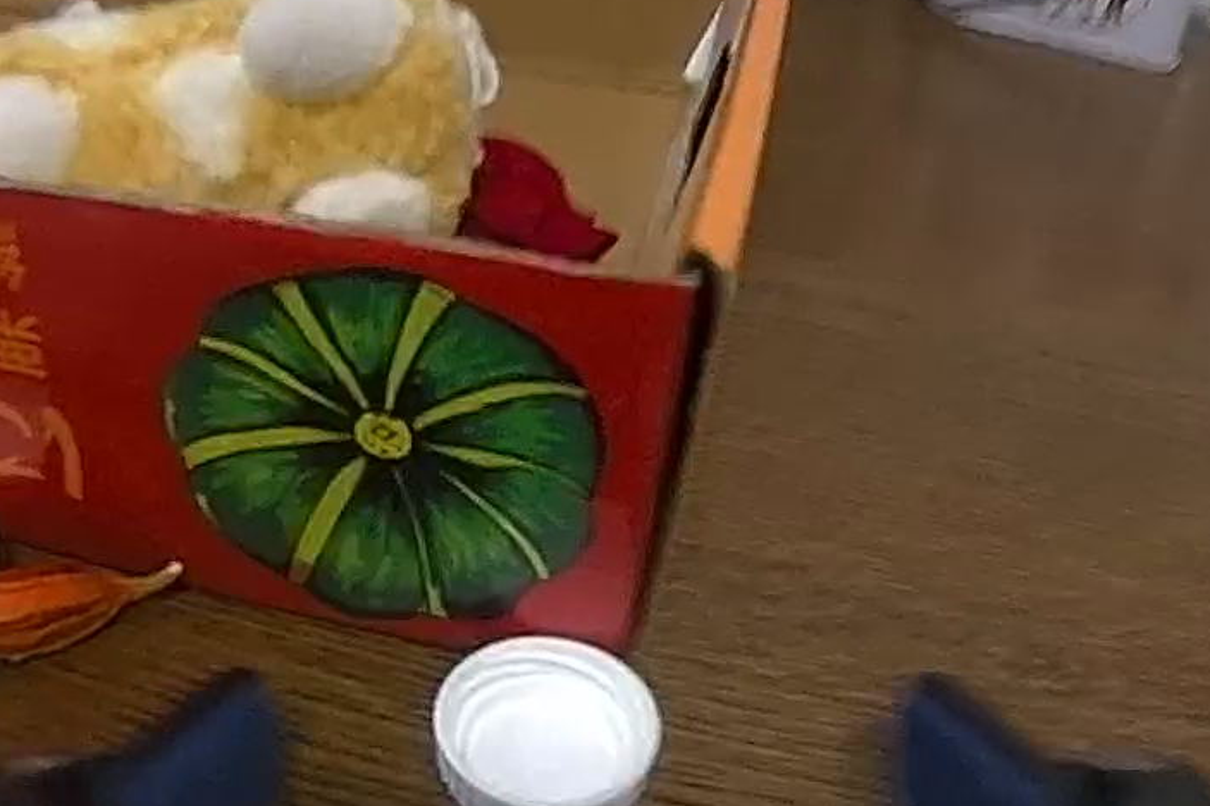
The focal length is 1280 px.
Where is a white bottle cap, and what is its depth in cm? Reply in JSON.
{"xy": [548, 737], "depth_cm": 16.6}
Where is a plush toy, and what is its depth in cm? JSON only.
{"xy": [203, 97], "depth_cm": 17.9}
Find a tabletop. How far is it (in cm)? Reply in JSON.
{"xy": [1193, 458], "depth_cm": 25.1}
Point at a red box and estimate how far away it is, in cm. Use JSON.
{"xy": [40, 338], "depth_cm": 16.4}
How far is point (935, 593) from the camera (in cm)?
21.1
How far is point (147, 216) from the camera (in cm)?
14.9
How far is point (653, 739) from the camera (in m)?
0.17
